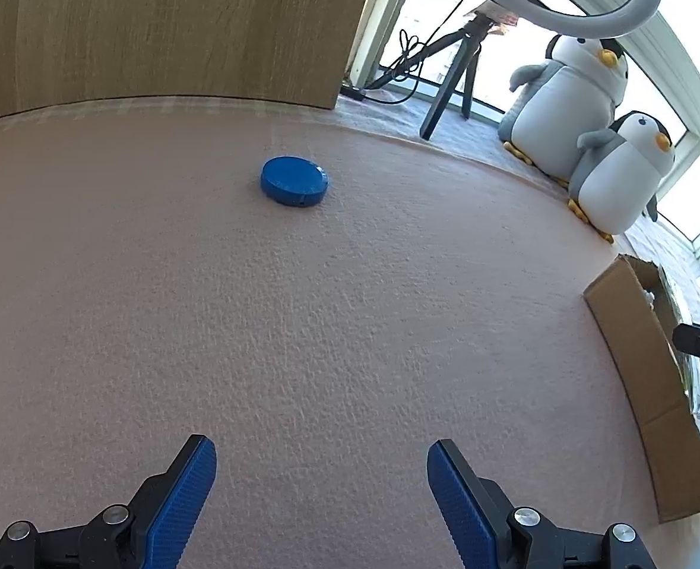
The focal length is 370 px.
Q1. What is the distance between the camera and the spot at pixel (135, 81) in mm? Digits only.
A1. 300

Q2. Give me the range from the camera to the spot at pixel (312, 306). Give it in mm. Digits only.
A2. 206

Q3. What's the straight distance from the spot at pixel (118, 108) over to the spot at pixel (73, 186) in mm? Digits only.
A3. 141

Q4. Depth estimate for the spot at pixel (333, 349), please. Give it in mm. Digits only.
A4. 193

